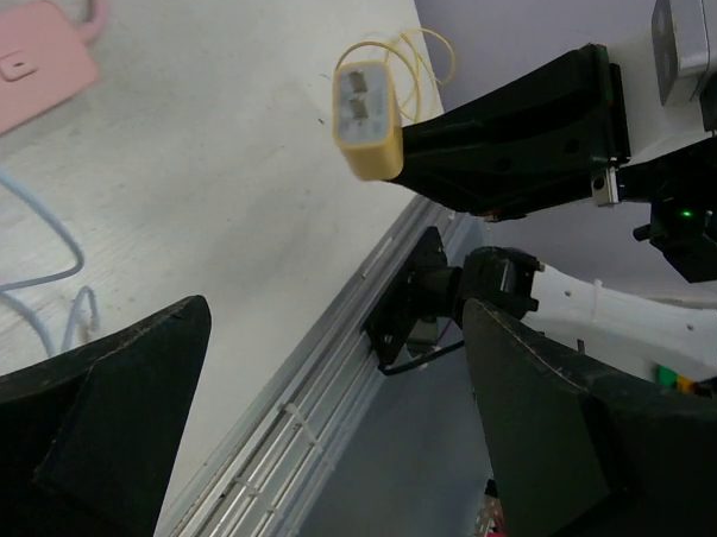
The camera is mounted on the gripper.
Input: If the right half of the photo were blacked out, could you still see the pink power strip?
Output: yes
Input: If the yellow plug had been mistakenly moved to exactly where the pink power strip is, which way would it need to go back in the image, right or left?
Output: right
